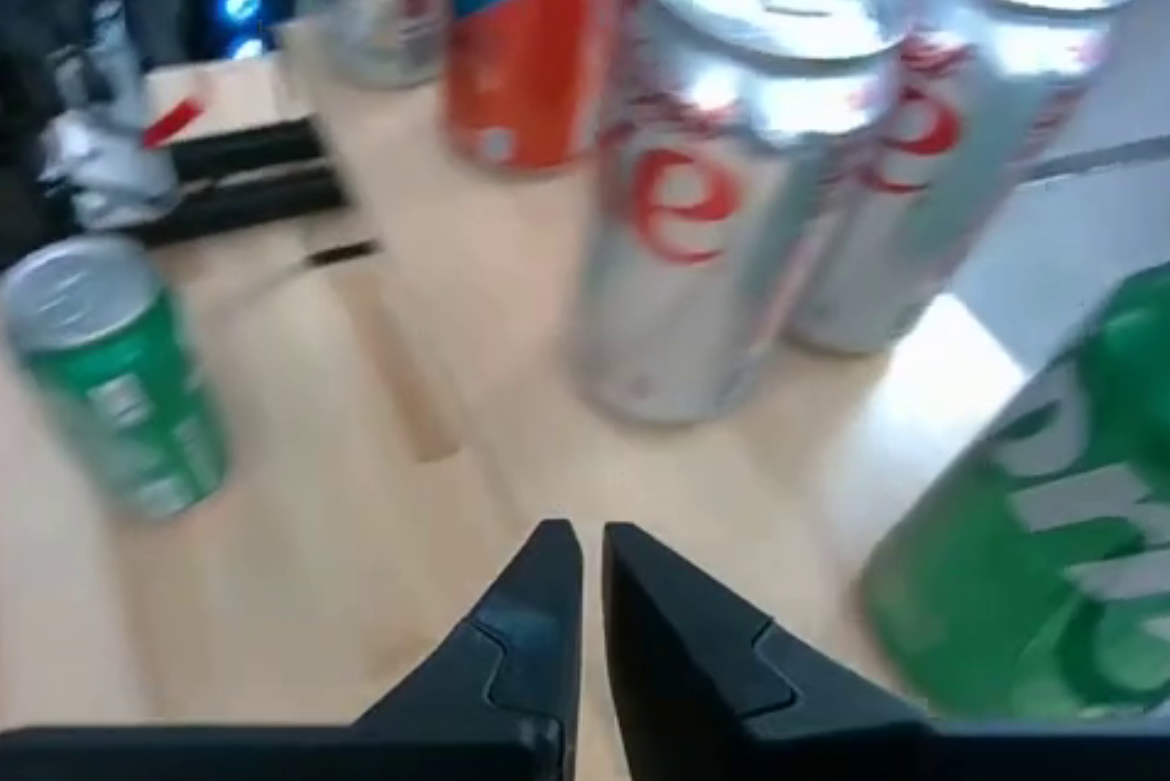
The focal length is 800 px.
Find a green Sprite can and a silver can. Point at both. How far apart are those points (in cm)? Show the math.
Green Sprite can: pixel (1092, 571), depth ~ 14.7 cm
Silver can: pixel (757, 77), depth ~ 16.4 cm
Gap across the image ~ 11.5 cm
Depth gap = 16.4 - 14.7 = 1.7 cm
Distance = sqrt(gap across the image**2 + depth gap**2) = sqrt(11.5**2 + 1.7**2) = 11.6 cm
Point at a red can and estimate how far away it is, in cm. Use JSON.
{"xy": [527, 37], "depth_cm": 26.7}
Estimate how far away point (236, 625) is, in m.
0.348
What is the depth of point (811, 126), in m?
0.166
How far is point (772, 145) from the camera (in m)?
0.168
